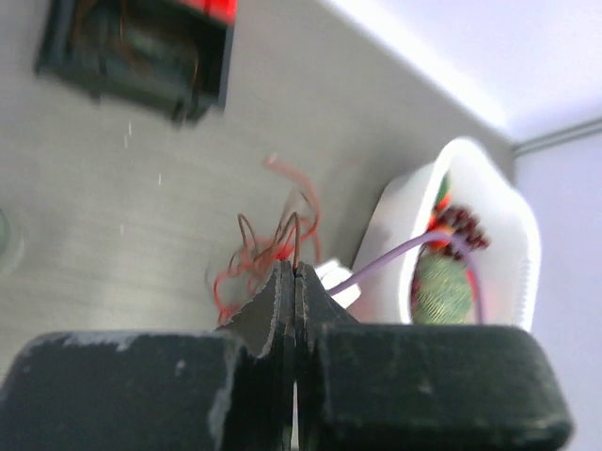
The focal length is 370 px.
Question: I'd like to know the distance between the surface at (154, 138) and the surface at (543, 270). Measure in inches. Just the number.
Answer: 34.2

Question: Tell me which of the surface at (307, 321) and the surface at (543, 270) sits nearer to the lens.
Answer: surface at (307, 321)

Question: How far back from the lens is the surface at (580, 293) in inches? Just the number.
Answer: 30.5

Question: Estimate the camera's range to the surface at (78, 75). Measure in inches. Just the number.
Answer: 14.3

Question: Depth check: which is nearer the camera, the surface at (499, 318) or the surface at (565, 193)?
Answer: surface at (499, 318)

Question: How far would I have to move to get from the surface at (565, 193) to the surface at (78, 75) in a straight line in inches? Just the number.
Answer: 38.7

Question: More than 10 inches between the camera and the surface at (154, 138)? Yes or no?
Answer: yes

